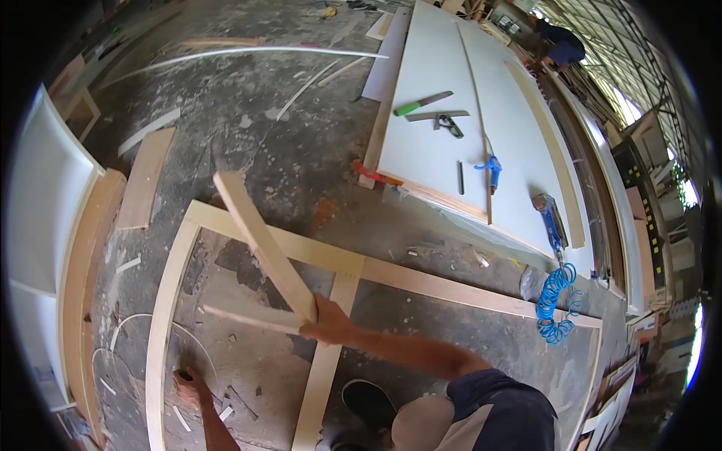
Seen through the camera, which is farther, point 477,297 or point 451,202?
point 477,297

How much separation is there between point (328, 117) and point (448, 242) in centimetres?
59.5

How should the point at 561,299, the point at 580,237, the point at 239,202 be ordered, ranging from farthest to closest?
the point at 561,299 > the point at 580,237 > the point at 239,202

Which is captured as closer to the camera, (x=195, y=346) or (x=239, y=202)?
(x=239, y=202)

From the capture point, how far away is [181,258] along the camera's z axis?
472mm

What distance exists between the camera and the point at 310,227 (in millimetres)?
628

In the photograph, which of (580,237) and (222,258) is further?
(580,237)

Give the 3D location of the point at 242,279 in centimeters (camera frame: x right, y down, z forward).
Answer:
(-31.4, 10.6, 54.3)

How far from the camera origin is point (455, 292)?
67.1 cm

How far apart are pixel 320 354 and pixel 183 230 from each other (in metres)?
0.490

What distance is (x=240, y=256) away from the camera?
558 millimetres

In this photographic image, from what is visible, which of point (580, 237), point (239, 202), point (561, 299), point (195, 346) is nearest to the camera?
point (239, 202)

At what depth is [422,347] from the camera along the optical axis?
37.5 centimetres

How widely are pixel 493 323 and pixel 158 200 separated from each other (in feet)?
3.897

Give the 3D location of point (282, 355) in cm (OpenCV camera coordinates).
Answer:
(-20.7, 29.9, 51.7)

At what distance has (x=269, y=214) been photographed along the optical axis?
0.613 meters

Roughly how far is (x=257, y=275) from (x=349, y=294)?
0.245m

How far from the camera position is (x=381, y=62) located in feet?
2.904

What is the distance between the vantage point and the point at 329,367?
50.1 cm

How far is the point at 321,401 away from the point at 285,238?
0.436 metres

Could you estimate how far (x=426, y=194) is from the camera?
591mm

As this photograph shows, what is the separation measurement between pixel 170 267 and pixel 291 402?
478mm

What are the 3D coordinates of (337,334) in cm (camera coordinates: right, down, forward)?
(-4.6, 17.5, 39.9)
